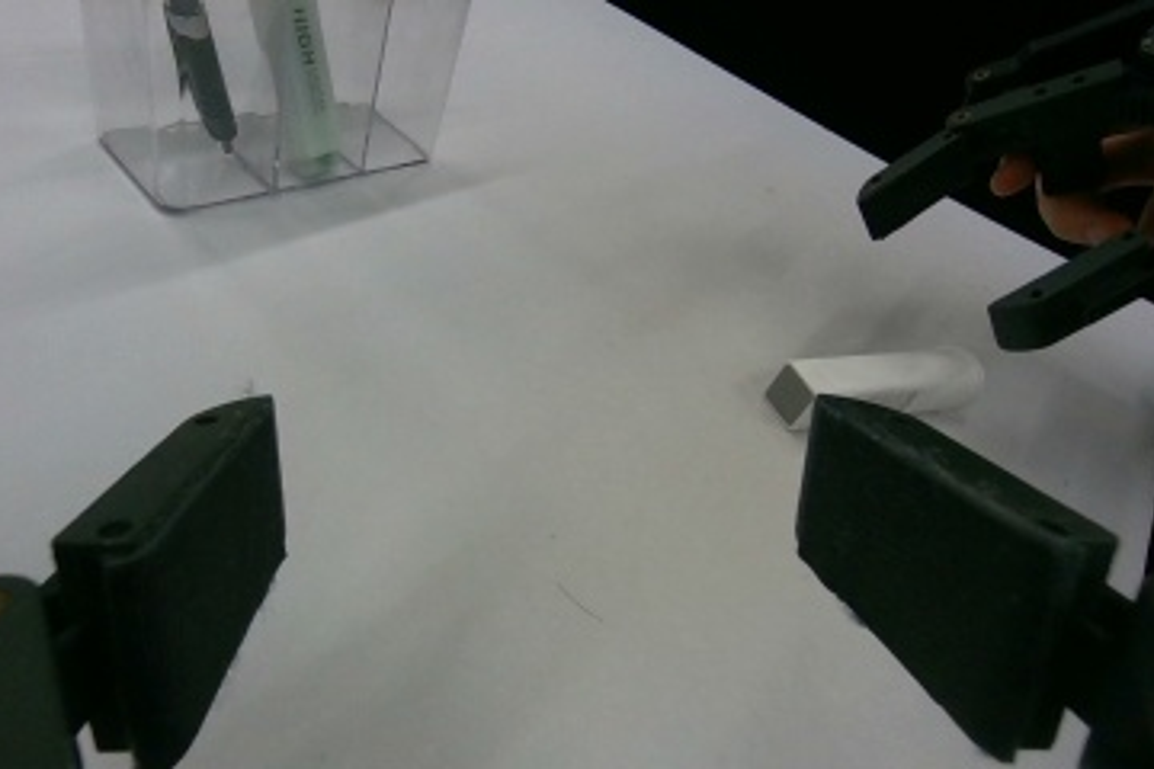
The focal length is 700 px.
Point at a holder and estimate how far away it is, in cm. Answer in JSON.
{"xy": [267, 97], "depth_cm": 23.7}
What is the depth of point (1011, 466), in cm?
27.5
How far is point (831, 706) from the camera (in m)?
0.18
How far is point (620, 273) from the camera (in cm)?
29.7
